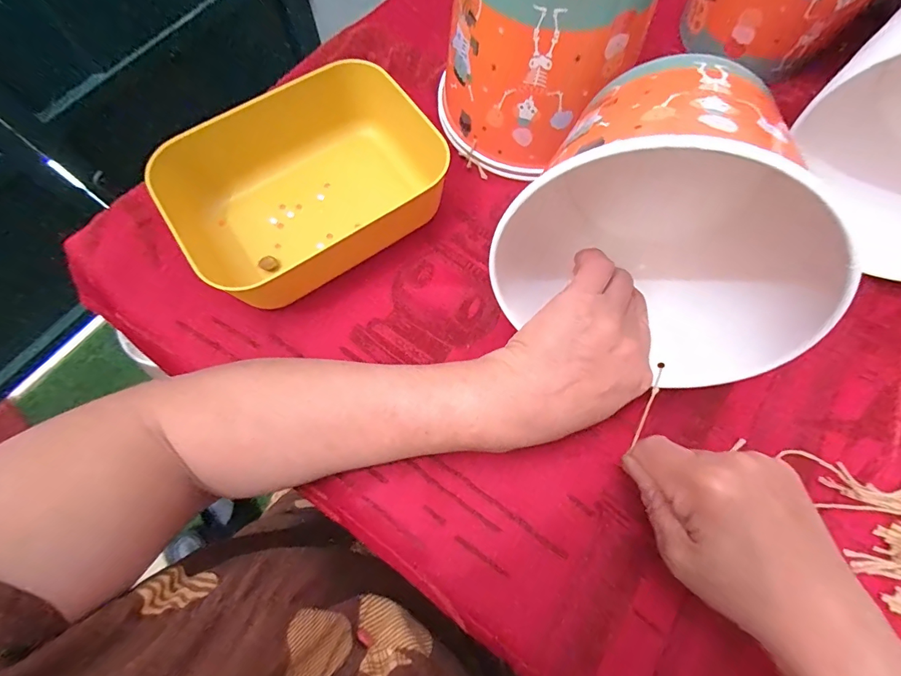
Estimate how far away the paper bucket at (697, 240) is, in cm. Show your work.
Endpoints: (489, 270), (861, 272)
True size ~ 21.6 cm
Apparent size = sqrt((861 - 489)**2 + (272 - 270)**2) = 372 px
Focal length ~ 420 px
Depth = focal length * true size / apparent size = 420 * 21.6 / 372 = 24.4 cm
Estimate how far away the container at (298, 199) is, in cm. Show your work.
Endpoints: (181, 250), (421, 111)
True size ~ 21.3 cm
Apparent size = sqrt((421 - 181)**2 + (250 - 111)**2) = 277 px
Depth = focal length * true size / apparent size = 420 * 21.3 / 277 = 32.3 cm
